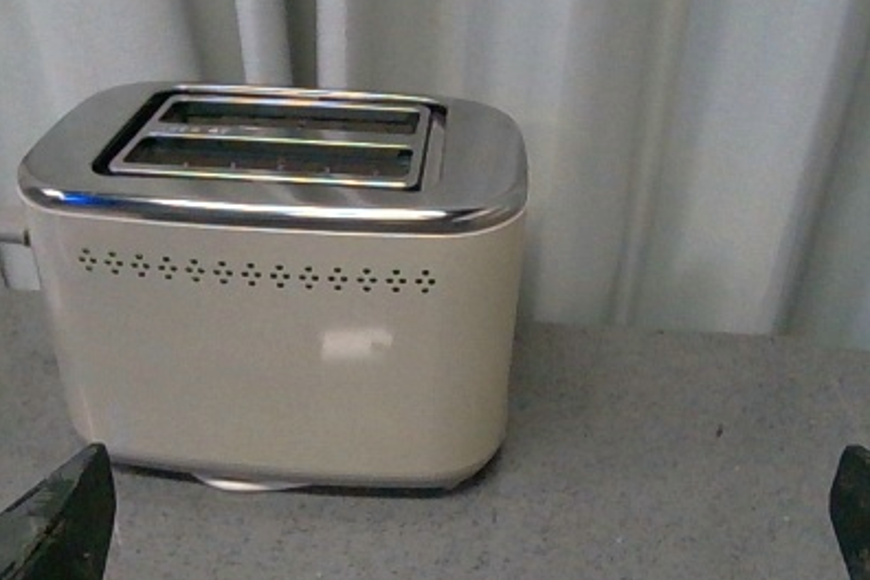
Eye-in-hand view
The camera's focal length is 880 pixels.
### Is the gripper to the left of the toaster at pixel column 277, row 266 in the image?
no

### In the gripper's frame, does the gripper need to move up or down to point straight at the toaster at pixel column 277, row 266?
down

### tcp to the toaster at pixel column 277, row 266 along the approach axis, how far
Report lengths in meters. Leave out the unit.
0.271

